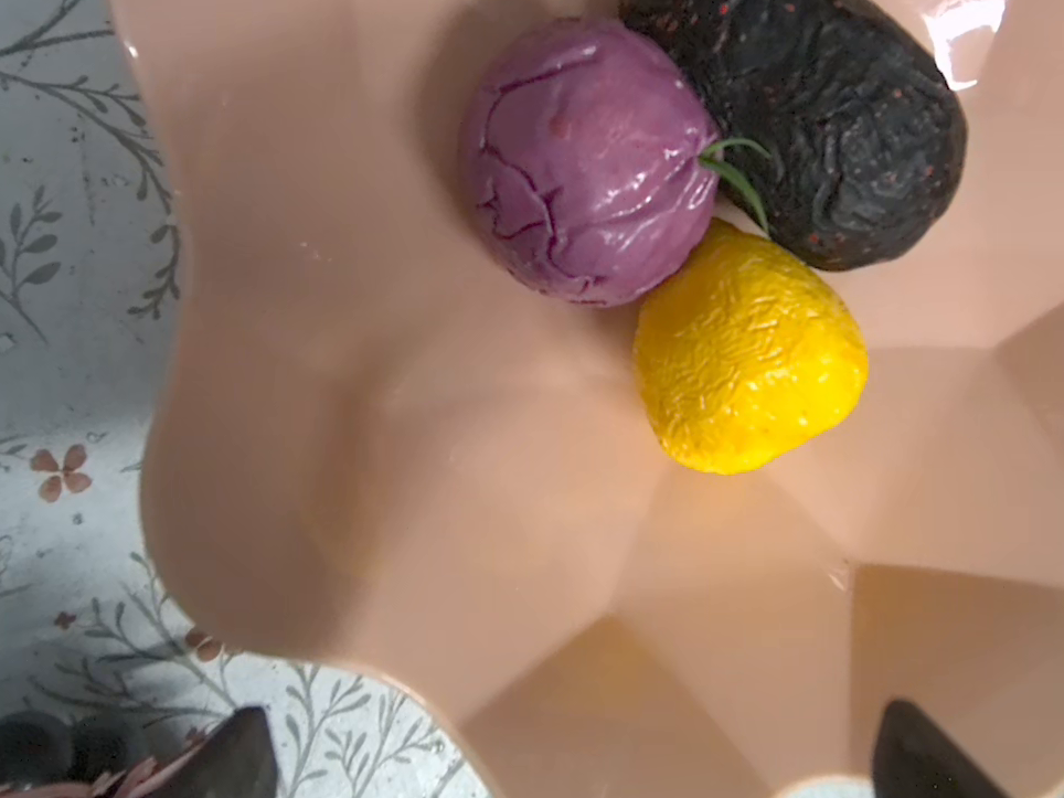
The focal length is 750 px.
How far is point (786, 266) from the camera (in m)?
0.16
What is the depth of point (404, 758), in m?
0.19
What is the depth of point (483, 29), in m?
0.18
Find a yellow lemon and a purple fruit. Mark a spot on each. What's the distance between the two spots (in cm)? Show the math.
Yellow lemon: pixel (749, 341), depth: about 15.7 cm
Purple fruit: pixel (587, 130), depth: about 14.3 cm
Difference in the image plane: about 5.2 cm
Depth difference = 15.7 - 14.3 = 1.4 cm
Total distance = sqrt(difference in the image plane^2 + depth difference^2) = sqrt(5.2^2 + 1.4^2) = 5.4 cm
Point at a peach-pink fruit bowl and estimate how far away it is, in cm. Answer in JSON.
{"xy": [426, 511], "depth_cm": 15.9}
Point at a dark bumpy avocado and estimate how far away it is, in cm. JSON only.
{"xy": [808, 70], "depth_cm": 15.7}
